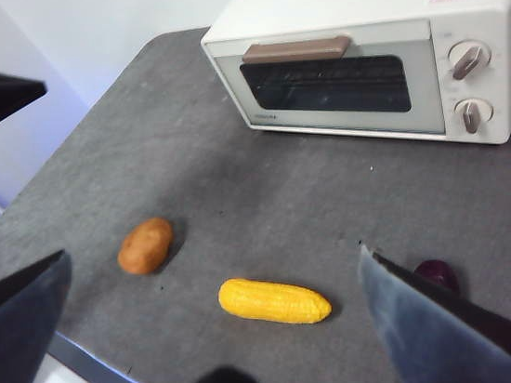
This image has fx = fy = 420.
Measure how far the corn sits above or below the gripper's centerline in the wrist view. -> 22.6cm down
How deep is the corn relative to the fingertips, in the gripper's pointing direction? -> 27.5cm
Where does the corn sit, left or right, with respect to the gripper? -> right
